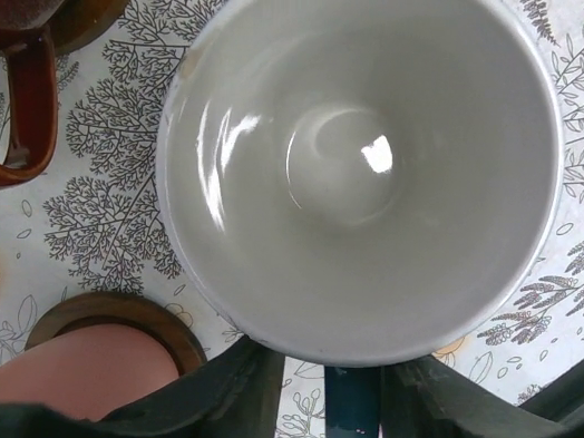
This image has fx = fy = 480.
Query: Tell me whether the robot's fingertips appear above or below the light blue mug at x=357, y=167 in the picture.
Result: The robot's fingertips appear below the light blue mug at x=357, y=167 in the picture.
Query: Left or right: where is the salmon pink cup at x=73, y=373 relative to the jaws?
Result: The salmon pink cup at x=73, y=373 lies to the gripper's left.
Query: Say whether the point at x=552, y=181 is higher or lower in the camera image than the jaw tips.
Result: The point at x=552, y=181 is higher in the camera image.
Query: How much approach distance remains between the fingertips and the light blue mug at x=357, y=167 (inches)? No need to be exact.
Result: The remaining forward travel before the fingers are even with the light blue mug at x=357, y=167 is 1 inch.
